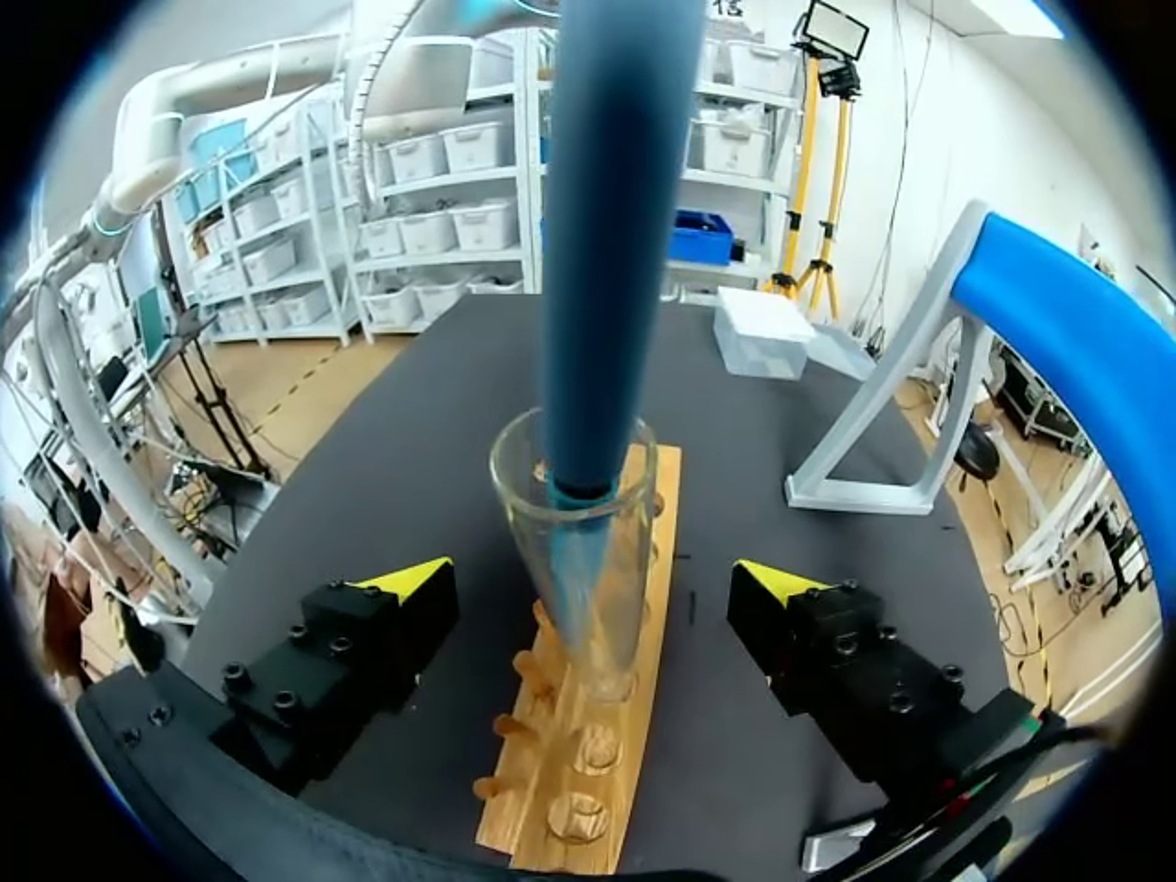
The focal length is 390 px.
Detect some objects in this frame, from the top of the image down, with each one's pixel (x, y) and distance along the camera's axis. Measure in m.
white storage bin: [482, 146], 1.380 m
white storage bin: [726, 147], 1.222 m
white storage bin: [423, 157], 1.432 m
white storage bin: [489, 225], 1.609 m
white storage bin: [427, 234], 1.683 m
blue storage bin: [704, 237], 1.464 m
white storage bin: [383, 237], 1.765 m
yellow tripod: [820, 271], 1.553 m
white storage bin: [434, 300], 1.945 m
white storage bin: [309, 305], 2.172 m
white storage bin: [399, 309], 1.938 m
white storage bin: [272, 313], 2.151 m
white storage bin: [765, 335], 0.403 m

